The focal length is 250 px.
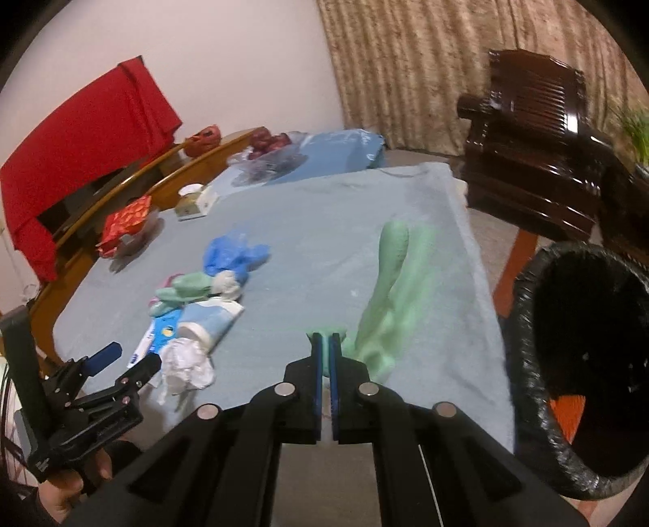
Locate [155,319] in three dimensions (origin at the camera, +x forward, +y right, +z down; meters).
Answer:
(0.296, -0.243, 0.062)

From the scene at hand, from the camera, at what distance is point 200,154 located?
1233 mm

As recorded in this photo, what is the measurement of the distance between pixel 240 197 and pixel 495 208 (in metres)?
1.246

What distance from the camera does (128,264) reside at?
576mm

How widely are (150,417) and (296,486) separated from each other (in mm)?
212

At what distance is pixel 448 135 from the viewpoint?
5.488ft

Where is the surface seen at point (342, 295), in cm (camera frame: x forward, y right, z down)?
(30.0, 2.1, 2.3)

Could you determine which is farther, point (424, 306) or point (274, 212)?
point (274, 212)

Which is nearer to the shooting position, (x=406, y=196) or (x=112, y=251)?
(x=406, y=196)

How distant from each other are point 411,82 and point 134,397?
7.847 feet

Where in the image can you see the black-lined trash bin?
[523, 324]

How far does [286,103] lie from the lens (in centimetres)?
177.8

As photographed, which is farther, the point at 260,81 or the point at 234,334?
the point at 260,81

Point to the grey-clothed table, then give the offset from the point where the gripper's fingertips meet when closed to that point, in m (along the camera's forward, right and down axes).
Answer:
[426, 211], offset (0.234, 0.160, -0.139)

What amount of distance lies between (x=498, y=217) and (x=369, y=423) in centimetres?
140.7

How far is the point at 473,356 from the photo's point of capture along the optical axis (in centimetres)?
19.2

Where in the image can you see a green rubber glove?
(389,292)

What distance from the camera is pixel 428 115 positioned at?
1.671 m

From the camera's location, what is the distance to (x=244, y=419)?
0.064 metres

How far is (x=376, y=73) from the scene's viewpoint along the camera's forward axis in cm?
165.9
